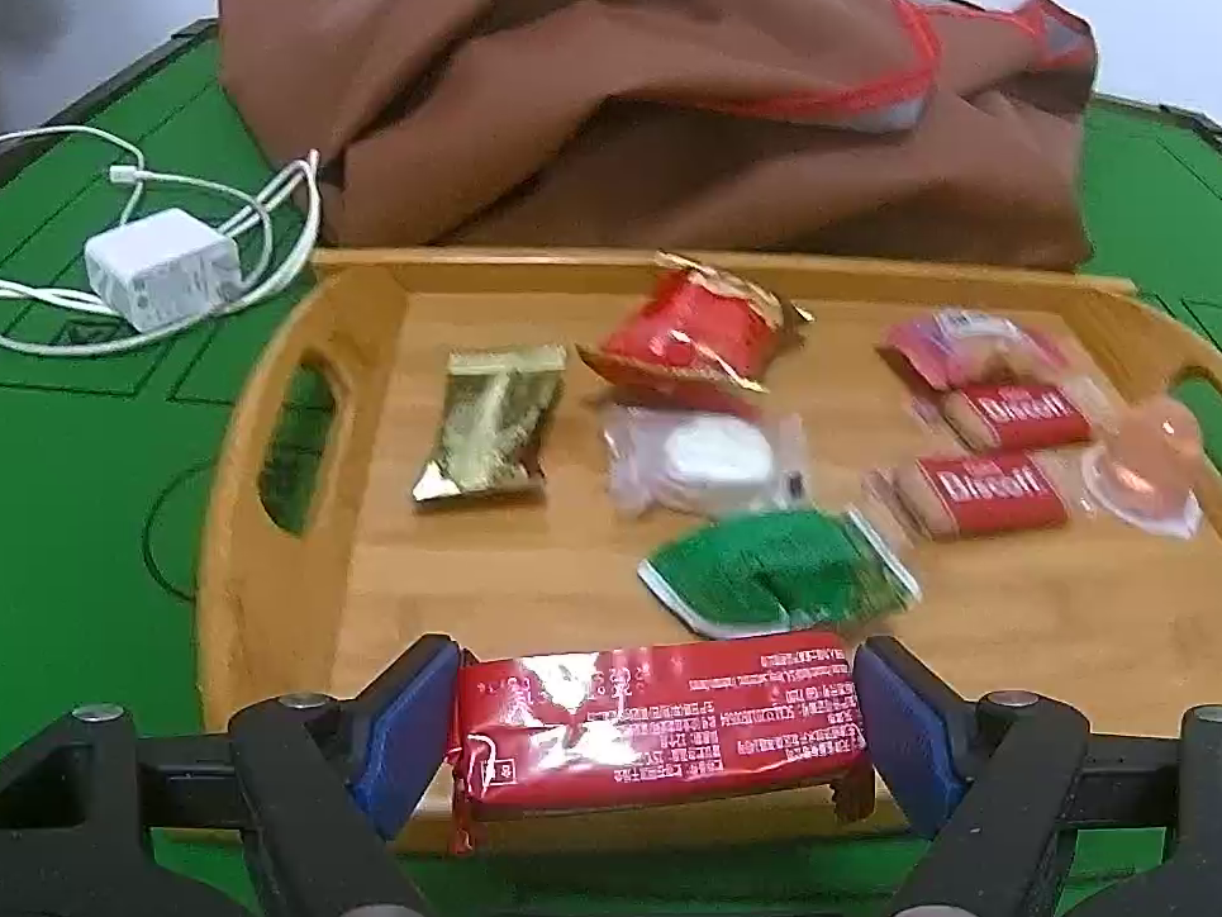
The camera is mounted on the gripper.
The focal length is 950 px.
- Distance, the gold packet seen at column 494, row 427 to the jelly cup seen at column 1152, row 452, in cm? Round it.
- 22 cm
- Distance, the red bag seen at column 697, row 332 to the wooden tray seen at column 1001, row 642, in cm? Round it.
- 14 cm
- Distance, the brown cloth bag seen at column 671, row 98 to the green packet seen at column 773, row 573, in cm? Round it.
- 20 cm
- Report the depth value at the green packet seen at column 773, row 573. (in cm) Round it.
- 24 cm
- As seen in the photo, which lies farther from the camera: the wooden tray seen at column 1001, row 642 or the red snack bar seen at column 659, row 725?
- the wooden tray
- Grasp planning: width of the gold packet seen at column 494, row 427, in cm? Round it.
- 3 cm
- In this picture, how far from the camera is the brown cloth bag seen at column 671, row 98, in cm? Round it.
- 35 cm
